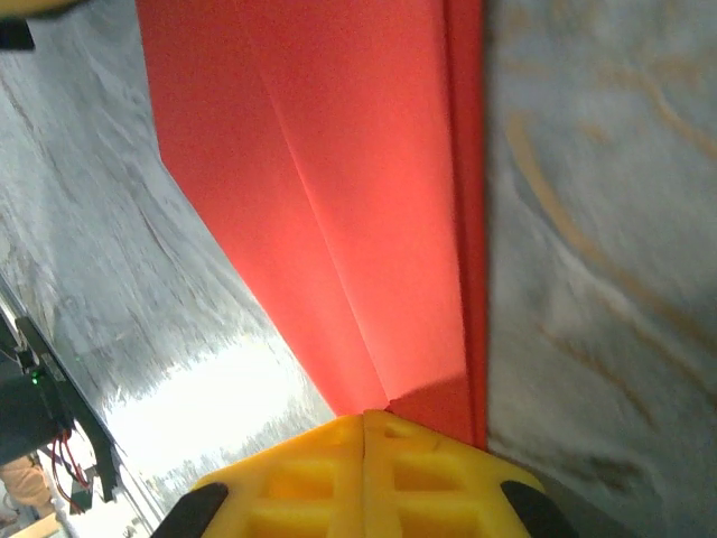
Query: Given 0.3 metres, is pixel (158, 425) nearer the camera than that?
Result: Yes.
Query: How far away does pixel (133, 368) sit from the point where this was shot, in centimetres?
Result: 21 centimetres.
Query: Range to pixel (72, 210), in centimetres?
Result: 21 centimetres.
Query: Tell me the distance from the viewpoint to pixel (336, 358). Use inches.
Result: 4 inches.
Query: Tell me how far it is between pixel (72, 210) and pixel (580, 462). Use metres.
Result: 0.23 metres.
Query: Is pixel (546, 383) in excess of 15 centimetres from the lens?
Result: No.
